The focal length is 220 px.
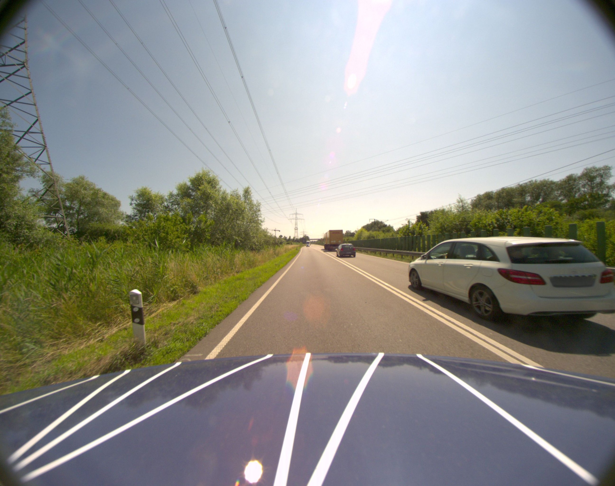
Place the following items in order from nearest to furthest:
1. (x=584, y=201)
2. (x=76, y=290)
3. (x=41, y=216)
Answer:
(x=76, y=290) → (x=41, y=216) → (x=584, y=201)

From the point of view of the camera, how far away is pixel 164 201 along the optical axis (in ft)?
53.5

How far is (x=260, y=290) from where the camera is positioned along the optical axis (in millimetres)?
7923

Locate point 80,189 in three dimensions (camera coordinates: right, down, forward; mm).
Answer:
(-32351, -7924, 30556)

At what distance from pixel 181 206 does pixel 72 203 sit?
30559mm

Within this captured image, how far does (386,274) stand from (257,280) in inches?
248

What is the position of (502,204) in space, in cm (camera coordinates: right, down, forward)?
(4855, -1014, 5408)

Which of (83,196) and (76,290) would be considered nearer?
(76,290)

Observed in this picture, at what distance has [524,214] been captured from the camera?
454 inches

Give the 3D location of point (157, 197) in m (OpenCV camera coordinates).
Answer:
(-10.64, -3.35, 15.20)

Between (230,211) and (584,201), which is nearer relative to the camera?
(230,211)

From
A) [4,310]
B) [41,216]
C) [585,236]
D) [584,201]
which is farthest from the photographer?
[584,201]

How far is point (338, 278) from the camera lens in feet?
32.9

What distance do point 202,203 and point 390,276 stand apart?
534 inches

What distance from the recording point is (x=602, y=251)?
105 inches

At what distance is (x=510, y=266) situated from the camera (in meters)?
3.56

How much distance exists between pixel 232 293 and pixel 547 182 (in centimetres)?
6764

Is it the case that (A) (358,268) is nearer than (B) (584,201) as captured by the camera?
Yes

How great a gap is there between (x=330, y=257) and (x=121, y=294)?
2032cm

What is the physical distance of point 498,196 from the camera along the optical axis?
54010 mm

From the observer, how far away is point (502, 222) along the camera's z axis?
12048mm

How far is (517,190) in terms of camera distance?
164ft

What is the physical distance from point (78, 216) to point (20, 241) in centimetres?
2372
